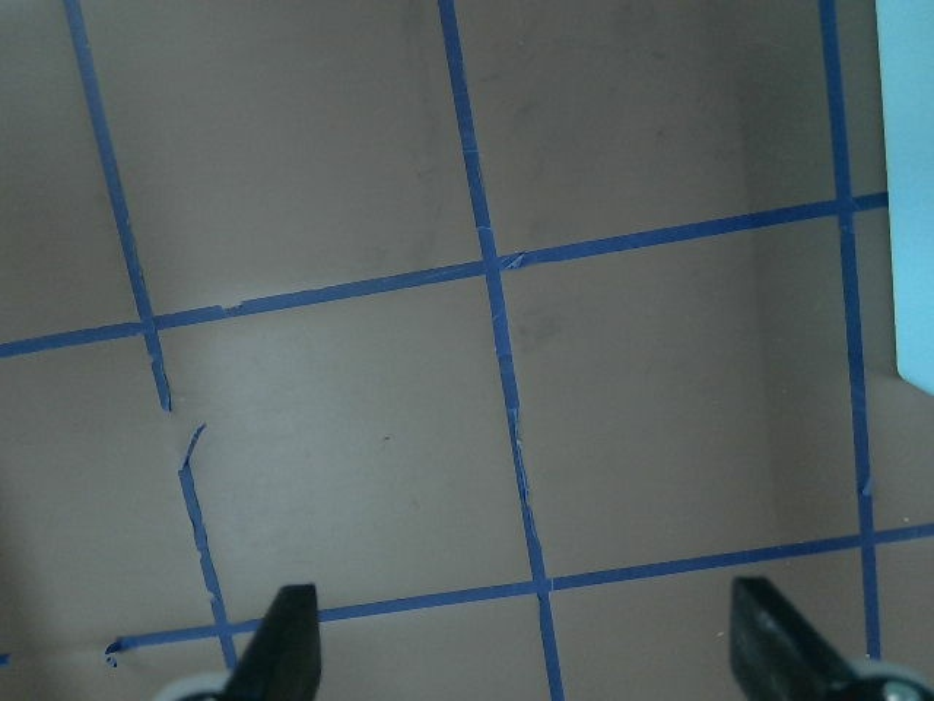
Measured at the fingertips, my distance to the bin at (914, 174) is 16 inches.
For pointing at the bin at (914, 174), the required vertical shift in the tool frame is up.
